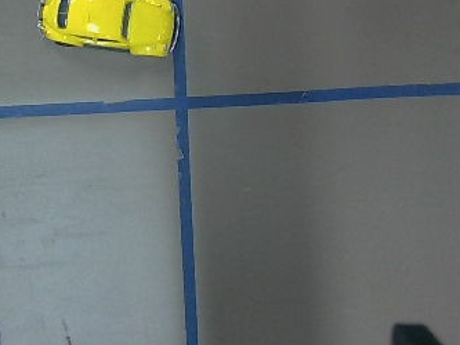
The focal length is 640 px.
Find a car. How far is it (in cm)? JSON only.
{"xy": [79, 17], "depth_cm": 49.7}
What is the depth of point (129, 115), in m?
0.531
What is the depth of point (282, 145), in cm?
52.9
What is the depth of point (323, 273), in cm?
53.0
